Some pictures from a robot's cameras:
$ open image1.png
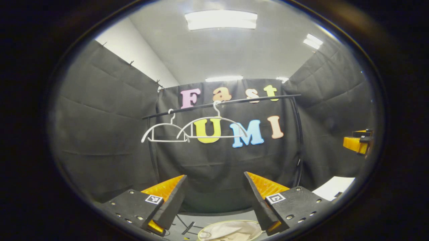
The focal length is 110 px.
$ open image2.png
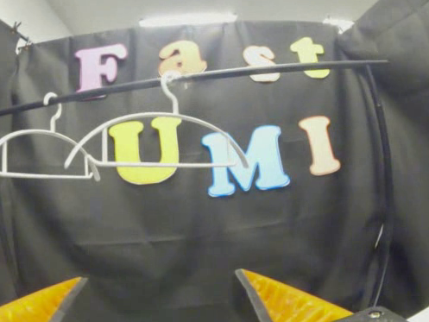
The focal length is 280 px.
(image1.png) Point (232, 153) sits 1.12m from the camera.
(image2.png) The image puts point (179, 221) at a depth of 1.16m.
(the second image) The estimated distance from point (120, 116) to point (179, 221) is 0.63m.
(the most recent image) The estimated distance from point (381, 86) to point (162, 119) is 1.12m.
